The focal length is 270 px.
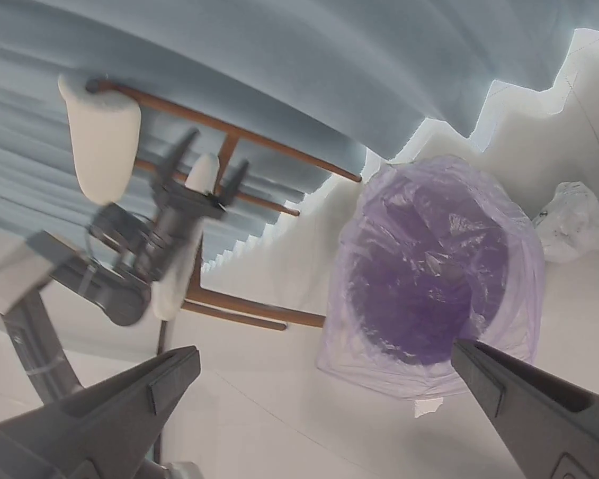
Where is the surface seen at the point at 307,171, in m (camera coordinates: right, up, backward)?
(0.023, 0.212, -0.846)

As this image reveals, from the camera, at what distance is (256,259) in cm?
129.6

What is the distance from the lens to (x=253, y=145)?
0.73 meters

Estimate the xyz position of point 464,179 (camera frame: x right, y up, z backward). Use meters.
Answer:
(0.158, 0.057, -0.232)

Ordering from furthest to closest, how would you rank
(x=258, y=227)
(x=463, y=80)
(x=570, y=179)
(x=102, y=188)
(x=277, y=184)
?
(x=258, y=227) > (x=277, y=184) > (x=102, y=188) > (x=463, y=80) > (x=570, y=179)

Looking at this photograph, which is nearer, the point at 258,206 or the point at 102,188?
the point at 102,188

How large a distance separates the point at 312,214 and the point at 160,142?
0.54 m

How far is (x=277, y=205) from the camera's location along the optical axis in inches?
39.81

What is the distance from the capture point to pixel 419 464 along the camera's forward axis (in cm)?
40.3

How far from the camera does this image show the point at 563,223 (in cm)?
27.6

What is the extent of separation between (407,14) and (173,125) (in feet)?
1.98

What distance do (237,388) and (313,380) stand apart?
0.59 meters

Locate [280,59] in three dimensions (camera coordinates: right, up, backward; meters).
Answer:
(-0.040, 0.319, -0.433)

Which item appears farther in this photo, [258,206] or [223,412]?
[223,412]

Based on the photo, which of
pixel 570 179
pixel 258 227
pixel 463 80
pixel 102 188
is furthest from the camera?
pixel 258 227

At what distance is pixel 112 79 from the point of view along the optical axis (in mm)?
454

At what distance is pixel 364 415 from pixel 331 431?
0.432 feet

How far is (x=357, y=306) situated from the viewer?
1.115 feet

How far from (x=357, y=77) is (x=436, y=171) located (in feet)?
1.10

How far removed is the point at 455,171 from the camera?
0.24 metres

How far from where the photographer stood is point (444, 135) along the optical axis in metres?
0.55

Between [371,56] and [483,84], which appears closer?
[371,56]

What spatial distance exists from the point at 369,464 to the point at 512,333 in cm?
50.3
